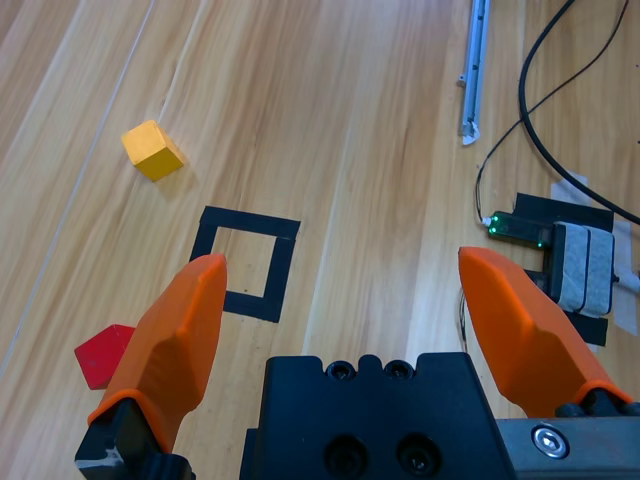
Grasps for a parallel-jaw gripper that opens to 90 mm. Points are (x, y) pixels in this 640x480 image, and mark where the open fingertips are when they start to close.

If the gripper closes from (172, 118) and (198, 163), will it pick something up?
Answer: No

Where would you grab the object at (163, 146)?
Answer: [[132, 169], [184, 141]]

